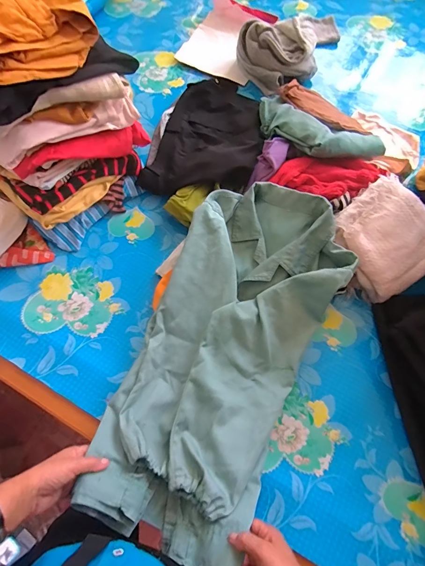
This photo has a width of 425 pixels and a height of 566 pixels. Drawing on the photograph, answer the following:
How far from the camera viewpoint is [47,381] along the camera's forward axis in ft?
2.09

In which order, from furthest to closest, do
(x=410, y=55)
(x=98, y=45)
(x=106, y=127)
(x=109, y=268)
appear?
(x=410, y=55) > (x=109, y=268) > (x=106, y=127) > (x=98, y=45)

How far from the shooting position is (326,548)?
0.53 metres

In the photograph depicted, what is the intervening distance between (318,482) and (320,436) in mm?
76

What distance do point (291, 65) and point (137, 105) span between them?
1.420 feet

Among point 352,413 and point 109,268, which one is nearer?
point 352,413

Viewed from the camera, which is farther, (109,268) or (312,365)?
(109,268)

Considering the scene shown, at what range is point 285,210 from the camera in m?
0.67

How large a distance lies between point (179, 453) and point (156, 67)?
40.91 inches

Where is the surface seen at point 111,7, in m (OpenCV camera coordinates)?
(-0.340, -0.924, 1.072)

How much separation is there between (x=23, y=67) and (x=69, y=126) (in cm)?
12.8

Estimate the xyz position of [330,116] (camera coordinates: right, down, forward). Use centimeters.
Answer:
(26.6, -37.6, 72.3)

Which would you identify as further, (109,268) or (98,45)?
(109,268)

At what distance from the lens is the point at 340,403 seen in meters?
0.62

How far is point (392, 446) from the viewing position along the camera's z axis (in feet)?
1.95

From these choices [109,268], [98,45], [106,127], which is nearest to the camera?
[98,45]

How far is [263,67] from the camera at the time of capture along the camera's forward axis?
86.2cm

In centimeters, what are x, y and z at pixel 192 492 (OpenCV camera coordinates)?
(-3.1, 32.6, 49.7)

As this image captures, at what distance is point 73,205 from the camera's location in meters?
0.72

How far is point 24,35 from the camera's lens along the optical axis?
473 millimetres

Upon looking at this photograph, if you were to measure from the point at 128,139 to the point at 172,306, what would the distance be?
395 millimetres

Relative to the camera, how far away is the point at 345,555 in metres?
0.53

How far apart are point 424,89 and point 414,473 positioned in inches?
40.37
